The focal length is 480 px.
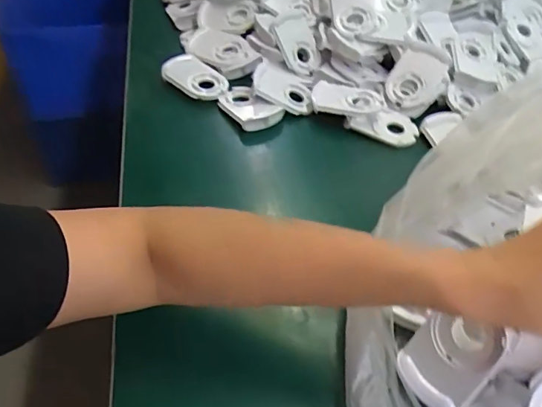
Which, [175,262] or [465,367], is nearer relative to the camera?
[175,262]

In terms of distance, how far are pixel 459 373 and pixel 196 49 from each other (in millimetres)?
487

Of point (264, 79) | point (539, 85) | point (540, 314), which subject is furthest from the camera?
point (264, 79)

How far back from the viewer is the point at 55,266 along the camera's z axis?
0.885 ft

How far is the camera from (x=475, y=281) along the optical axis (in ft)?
0.907

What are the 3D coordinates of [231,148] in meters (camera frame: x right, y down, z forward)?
(-0.046, -0.064, 0.557)

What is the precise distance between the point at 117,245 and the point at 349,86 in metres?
0.393

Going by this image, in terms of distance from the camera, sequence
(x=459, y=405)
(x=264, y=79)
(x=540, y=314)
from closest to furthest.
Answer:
(x=540, y=314) → (x=459, y=405) → (x=264, y=79)

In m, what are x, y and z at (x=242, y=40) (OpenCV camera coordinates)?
(-0.039, -0.214, 0.629)

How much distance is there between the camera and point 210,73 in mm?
595

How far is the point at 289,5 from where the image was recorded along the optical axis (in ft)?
2.101

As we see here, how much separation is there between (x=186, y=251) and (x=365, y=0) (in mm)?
478

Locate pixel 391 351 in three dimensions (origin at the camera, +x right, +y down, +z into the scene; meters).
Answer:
(0.093, 0.114, 0.374)

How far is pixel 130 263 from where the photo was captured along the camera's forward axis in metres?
0.295

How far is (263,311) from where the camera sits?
0.398m

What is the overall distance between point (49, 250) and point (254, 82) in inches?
14.18

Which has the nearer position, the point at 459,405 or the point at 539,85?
the point at 459,405

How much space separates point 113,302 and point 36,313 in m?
0.049

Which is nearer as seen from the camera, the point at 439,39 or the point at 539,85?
the point at 539,85

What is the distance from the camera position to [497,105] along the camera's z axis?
0.410 m

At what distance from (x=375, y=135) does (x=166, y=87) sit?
0.261 m

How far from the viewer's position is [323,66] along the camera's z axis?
0.633 metres

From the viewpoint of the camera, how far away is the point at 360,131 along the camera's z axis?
571 mm
